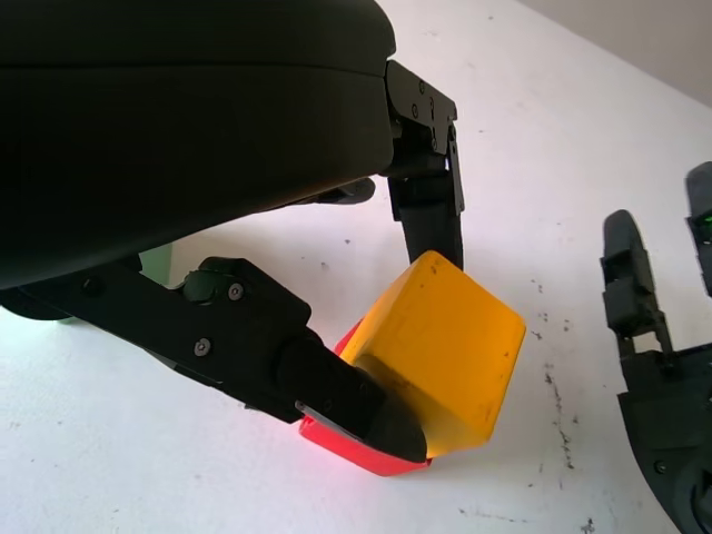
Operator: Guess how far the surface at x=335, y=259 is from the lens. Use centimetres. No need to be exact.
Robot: 25 cm from the camera.
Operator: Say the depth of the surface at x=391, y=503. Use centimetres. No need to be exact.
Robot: The camera is 21 cm from the surface at x=391, y=503.
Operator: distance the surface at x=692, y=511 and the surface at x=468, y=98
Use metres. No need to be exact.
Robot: roughly 0.32 m
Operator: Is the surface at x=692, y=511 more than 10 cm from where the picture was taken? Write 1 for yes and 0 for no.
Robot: 1
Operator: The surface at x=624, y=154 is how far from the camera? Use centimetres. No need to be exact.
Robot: Approximately 42 cm.
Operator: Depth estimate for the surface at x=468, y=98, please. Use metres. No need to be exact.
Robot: 0.38 m or so.
